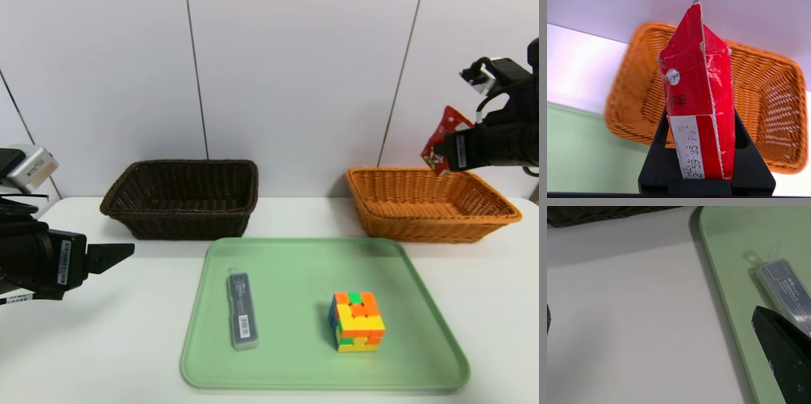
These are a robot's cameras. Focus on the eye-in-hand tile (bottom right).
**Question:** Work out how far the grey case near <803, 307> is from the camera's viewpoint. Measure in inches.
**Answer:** Roughly 12.0 inches from the viewpoint.

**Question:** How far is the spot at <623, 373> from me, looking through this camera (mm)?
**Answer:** The spot at <623, 373> sits about 262 millimetres away.

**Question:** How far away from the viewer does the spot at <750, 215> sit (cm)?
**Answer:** About 35.1 centimetres from the camera.

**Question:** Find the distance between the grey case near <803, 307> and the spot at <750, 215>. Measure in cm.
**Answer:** The distance is about 12.7 centimetres.

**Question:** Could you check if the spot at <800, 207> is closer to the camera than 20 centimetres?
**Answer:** No.

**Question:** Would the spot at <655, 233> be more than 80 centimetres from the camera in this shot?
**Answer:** No.

